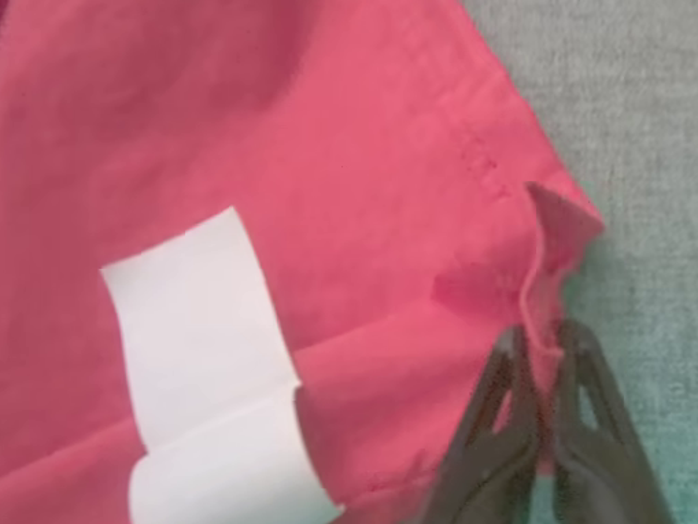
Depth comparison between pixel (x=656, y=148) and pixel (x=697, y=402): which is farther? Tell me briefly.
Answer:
Looking at pixel (x=656, y=148) and pixel (x=697, y=402), the one further back is pixel (x=656, y=148).
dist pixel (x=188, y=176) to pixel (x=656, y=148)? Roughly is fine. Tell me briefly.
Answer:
From pixel (x=188, y=176) to pixel (x=656, y=148) it is 93 mm.
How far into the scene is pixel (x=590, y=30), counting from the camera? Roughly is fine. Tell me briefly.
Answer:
Pixel (x=590, y=30) appears at a camera distance of 145 mm.
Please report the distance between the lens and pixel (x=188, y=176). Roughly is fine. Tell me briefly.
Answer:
Measured from the camera, pixel (x=188, y=176) is 148 mm away.
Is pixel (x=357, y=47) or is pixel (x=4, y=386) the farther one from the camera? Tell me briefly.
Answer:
Of pixel (x=357, y=47) and pixel (x=4, y=386), the more remote from the camera is pixel (x=357, y=47).
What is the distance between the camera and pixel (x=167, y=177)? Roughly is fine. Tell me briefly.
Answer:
The z-distance from the camera to pixel (x=167, y=177) is 148 mm.
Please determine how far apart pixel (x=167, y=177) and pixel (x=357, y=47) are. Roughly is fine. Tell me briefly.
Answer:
The real-world distance between pixel (x=167, y=177) and pixel (x=357, y=47) is approximately 48 mm.
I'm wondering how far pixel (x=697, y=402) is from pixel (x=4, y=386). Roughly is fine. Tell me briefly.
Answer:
The actual distance between pixel (x=4, y=386) and pixel (x=697, y=402) is close to 118 mm.
